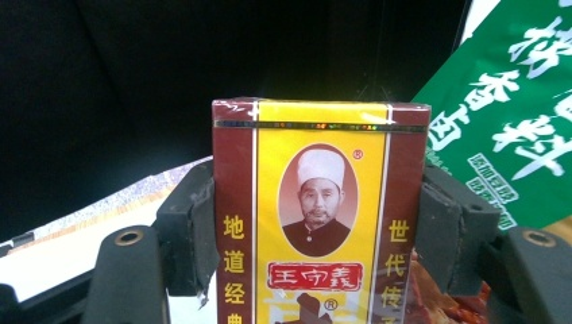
- Between the surface at (252, 285) and the surface at (331, 159), how far is it? Roughly is fine.
- about 5 centimeters
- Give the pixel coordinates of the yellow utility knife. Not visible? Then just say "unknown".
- unknown
- Estimate how far from the lens the green packet is. Roughly is fine. Not visible? Then just say "unknown".
- about 14 centimeters
